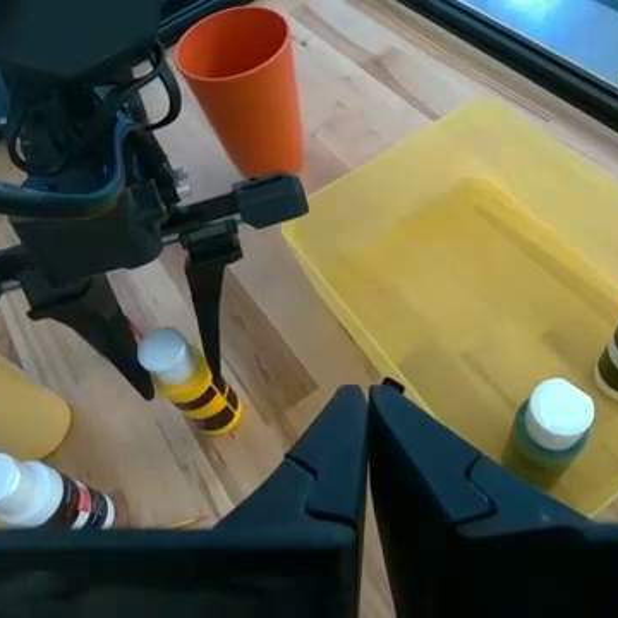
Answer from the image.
the small yellow-and-black striped bottle breadth - 2.9 cm.
farther from viewpoint the orange-red cup vs the white cap at pixel (558, 419) - The orange-red cup.
the yellow tray z-depth - 41.3 cm.
distance from camera to the small yellow-and-black striped bottle - 31.8 cm.
